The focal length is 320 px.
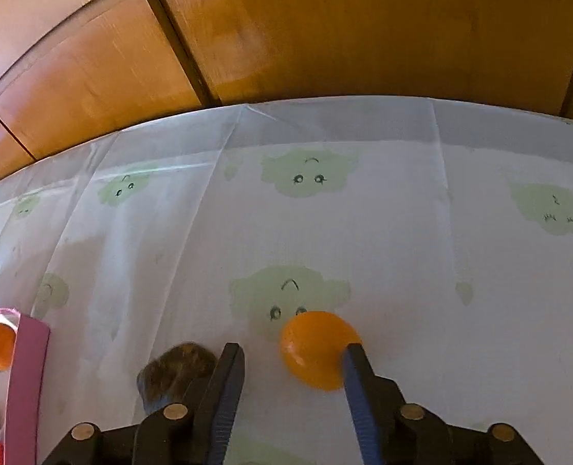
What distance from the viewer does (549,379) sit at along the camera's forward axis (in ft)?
0.352

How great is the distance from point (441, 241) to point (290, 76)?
207mm

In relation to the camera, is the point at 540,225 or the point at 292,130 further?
the point at 292,130

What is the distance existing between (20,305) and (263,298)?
25.1 cm

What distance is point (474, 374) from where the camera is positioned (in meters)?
0.122

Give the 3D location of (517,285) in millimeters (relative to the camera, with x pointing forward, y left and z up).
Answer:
(139, -128, -26)

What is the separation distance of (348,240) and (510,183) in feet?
0.405

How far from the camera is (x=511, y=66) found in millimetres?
202

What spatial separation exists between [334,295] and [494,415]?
10.7cm

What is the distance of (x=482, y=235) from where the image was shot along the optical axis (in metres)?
0.161

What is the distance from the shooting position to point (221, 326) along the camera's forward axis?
0.167 metres

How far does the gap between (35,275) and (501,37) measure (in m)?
0.473

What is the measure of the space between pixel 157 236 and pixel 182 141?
0.343 ft

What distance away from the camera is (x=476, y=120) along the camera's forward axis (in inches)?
8.30

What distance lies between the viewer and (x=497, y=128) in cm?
20.3

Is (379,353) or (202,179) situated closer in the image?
(379,353)

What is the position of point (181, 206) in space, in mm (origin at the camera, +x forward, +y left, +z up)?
(224, 77, 20)

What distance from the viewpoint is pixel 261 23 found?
23.3 centimetres

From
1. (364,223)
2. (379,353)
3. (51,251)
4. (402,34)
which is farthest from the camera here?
(51,251)

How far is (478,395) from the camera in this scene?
4.57 inches

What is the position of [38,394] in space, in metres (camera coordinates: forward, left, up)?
(0.159, 0.189, -0.114)

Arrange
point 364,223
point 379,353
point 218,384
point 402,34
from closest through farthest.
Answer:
point 218,384 → point 379,353 → point 364,223 → point 402,34

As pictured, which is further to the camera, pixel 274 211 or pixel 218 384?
pixel 274 211
